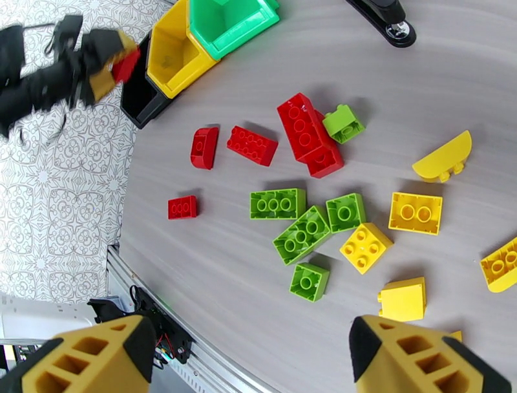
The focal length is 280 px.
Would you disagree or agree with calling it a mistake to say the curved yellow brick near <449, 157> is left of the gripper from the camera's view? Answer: agree
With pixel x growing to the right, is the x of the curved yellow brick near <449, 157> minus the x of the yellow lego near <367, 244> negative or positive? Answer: positive
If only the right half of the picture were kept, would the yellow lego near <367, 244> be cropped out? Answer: no
